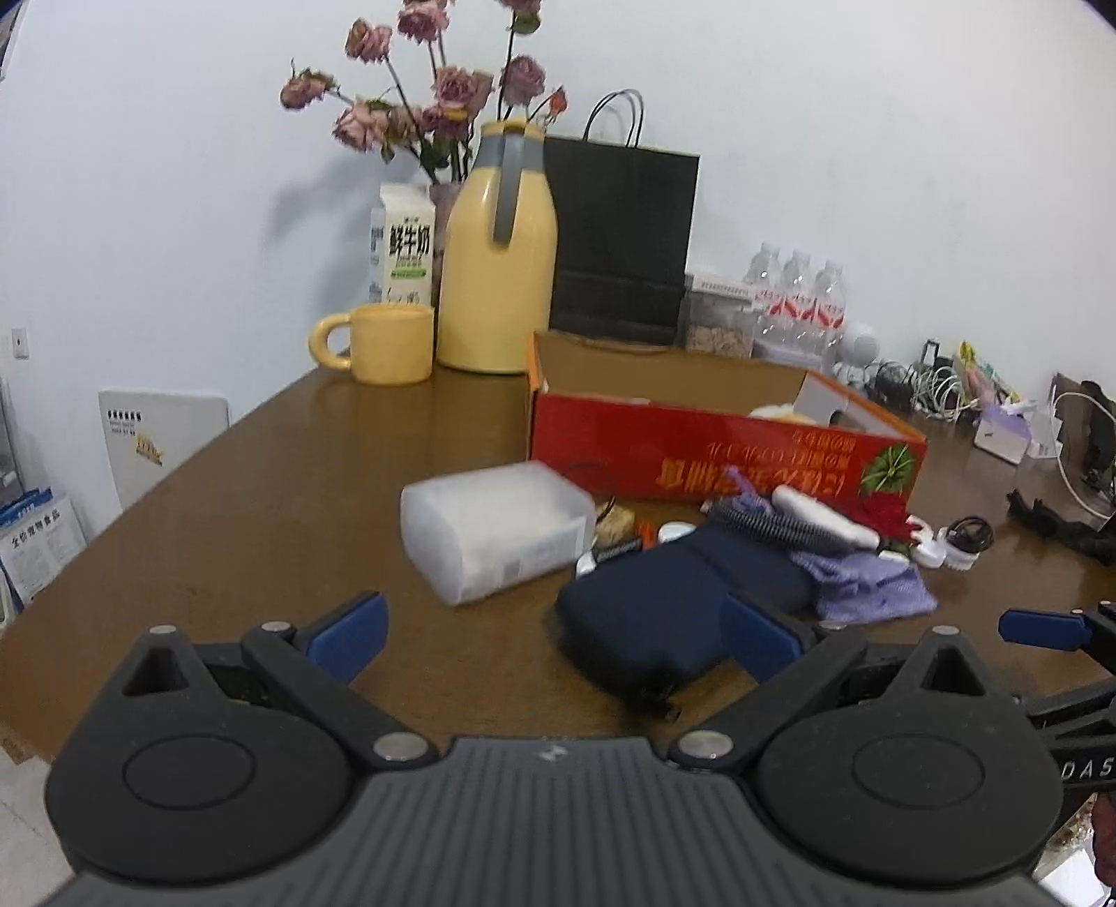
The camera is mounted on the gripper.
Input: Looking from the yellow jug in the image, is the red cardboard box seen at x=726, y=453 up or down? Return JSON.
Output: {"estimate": "down"}
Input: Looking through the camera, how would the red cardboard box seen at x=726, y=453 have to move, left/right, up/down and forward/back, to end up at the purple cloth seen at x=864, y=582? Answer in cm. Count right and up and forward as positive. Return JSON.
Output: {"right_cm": 4.9, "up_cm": -7.1, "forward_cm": -10.1}
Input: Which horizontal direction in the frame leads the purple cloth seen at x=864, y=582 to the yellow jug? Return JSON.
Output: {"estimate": "left"}
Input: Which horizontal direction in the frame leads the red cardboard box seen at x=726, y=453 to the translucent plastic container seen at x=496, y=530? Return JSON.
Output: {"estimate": "left"}
